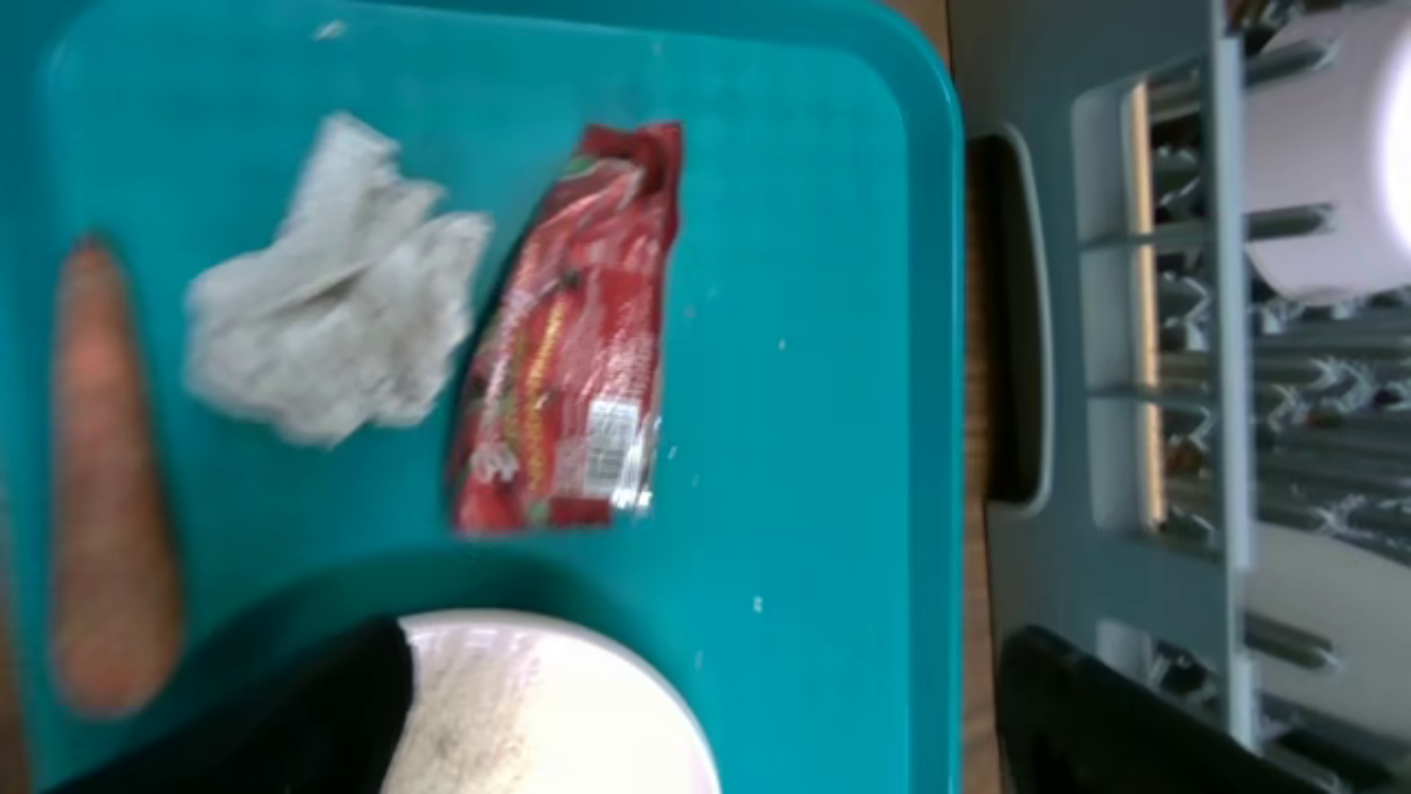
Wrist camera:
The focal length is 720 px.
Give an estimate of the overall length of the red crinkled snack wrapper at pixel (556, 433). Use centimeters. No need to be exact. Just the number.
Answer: 13
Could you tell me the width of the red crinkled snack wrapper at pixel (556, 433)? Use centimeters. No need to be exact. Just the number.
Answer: 5
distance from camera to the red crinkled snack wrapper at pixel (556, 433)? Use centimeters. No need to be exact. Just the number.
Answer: 22
